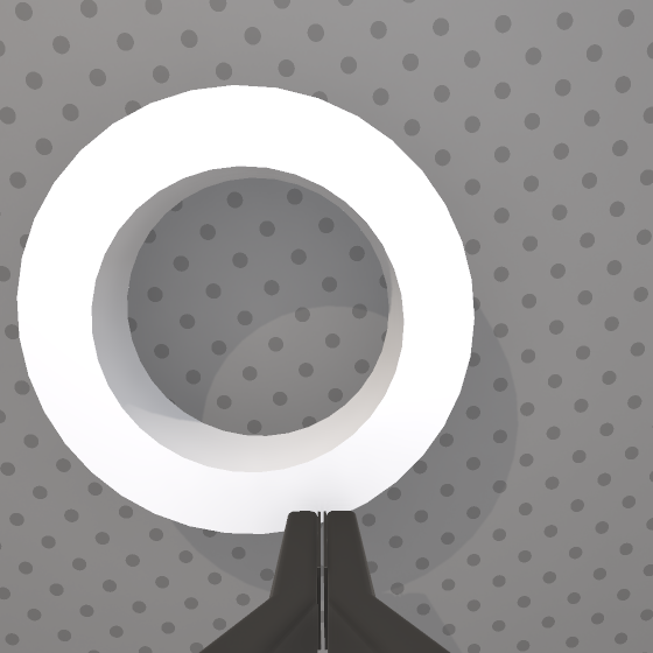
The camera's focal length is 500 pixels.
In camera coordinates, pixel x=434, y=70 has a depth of 13.6 cm.
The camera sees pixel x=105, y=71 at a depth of 13.4 cm.
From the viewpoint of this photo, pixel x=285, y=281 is 14.5 cm away.
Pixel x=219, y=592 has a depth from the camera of 16.2 cm.
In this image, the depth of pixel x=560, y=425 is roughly 15.6 cm.
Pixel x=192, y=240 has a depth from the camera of 14.2 cm.
